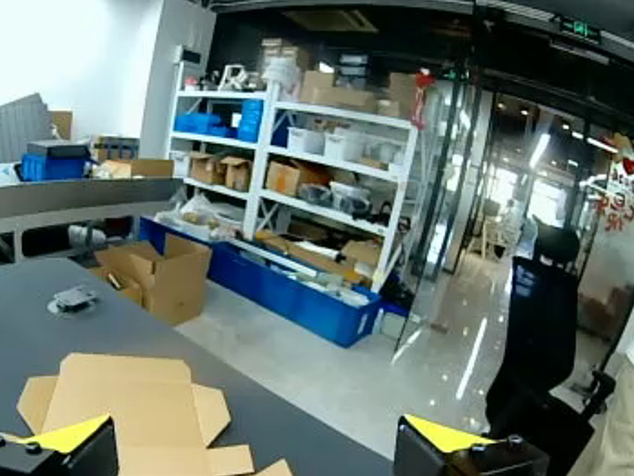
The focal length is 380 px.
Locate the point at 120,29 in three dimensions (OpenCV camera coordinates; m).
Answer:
(-1.814, -2.153, 3.036)

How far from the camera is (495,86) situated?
3641mm

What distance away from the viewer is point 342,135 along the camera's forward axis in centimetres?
264.6

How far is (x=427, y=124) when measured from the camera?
238.6 centimetres

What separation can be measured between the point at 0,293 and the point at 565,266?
1910 mm

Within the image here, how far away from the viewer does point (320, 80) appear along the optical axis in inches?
102.54

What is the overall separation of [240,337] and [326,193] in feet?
3.915

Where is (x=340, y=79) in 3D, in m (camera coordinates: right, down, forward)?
(0.192, -1.116, 2.528)

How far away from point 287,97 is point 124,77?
178.5cm

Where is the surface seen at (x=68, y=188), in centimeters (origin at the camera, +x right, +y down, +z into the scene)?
(-126.4, -30.2, 167.2)

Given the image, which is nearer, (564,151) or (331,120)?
(331,120)

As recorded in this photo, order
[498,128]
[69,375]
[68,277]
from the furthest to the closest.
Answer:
[498,128] > [68,277] > [69,375]

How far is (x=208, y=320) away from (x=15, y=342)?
70.90 inches

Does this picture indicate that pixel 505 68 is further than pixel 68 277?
Yes

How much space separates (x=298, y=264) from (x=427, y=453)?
8.219ft

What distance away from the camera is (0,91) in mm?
2204

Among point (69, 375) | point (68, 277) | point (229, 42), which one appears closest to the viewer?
point (69, 375)

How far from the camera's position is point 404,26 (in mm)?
3474

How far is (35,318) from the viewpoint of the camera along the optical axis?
0.508 meters

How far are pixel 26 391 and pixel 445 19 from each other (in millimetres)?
3944

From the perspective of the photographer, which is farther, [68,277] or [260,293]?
[260,293]

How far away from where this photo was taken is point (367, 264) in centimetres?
266.3

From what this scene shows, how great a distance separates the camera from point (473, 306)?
3.653 metres
